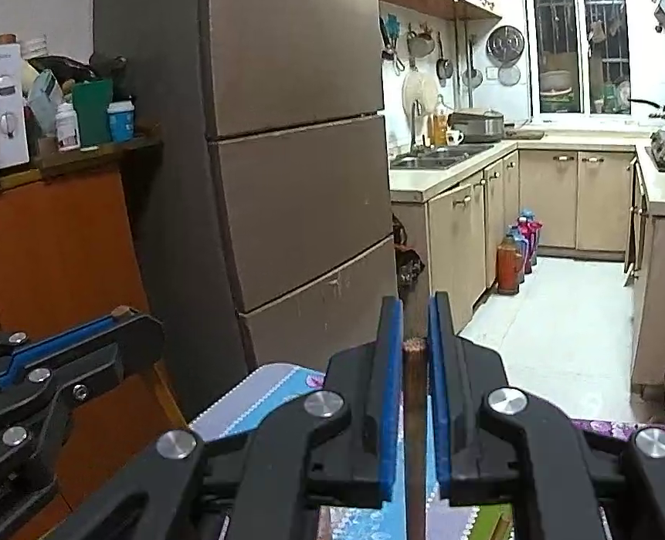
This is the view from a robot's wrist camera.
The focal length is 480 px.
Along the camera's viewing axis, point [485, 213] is 89.7 in out.
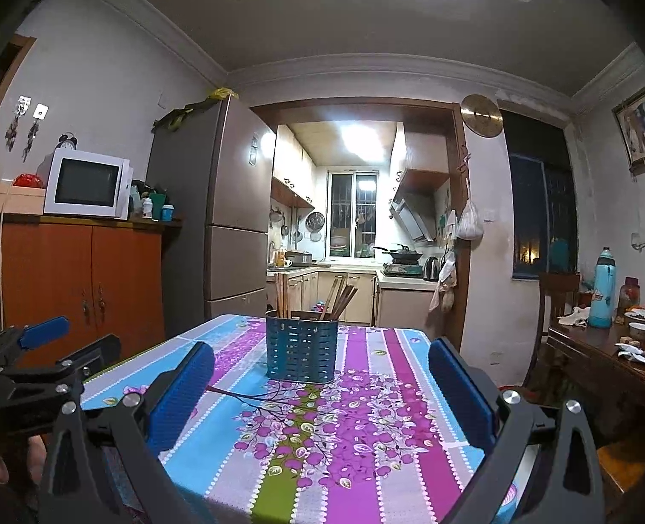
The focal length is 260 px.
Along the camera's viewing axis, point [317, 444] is 12.2 in out.
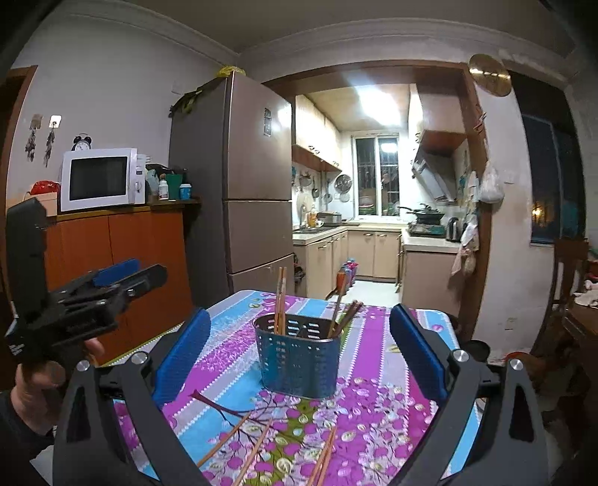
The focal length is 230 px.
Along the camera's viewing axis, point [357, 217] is 143.2 in out.
